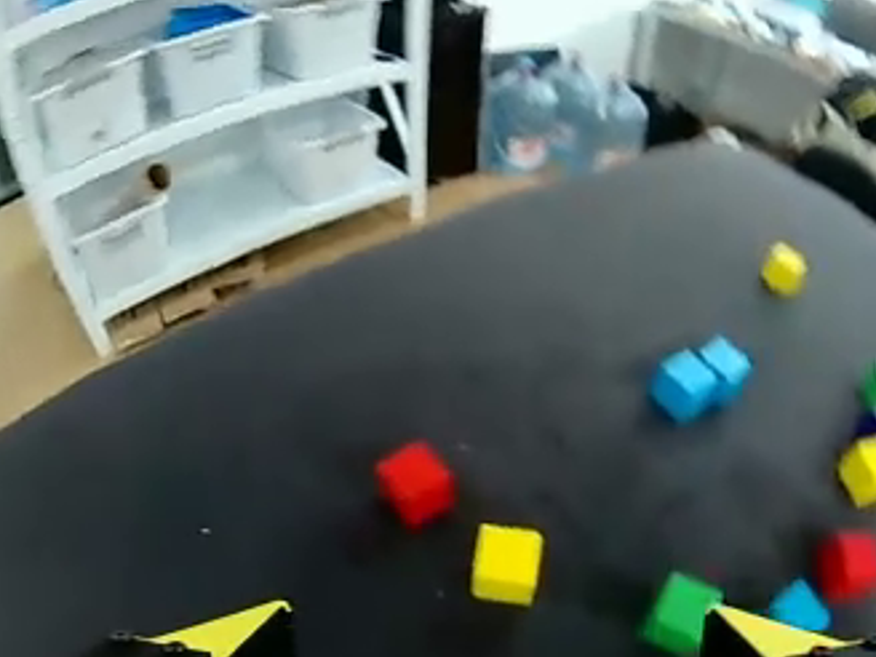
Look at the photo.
Planning a pinch grasp on the red cube at 412,476: how wide is it?
A: 3.5cm
B: 2.4cm
A: 3.5cm
depth from camera for the red cube at 412,476
A: 90.7cm
B: 157.8cm
C: 29.9cm
D: 52.1cm
C: 29.9cm
Estimate the distance from the camera to the green cube at 674,628.
A: 12.6cm
B: 25.1cm
C: 17.8cm
D: 8.9cm
B: 25.1cm
I'm wondering how far the yellow cube at 508,554 is from the blue cube at 687,383.
A: 36.2cm
B: 75.9cm
C: 159.1cm
D: 17.3cm
D: 17.3cm
Which is nearer to the camera, would you say: the yellow cube at 508,554 or the blue cube at 687,383?
A: the blue cube
B: the yellow cube
B: the yellow cube
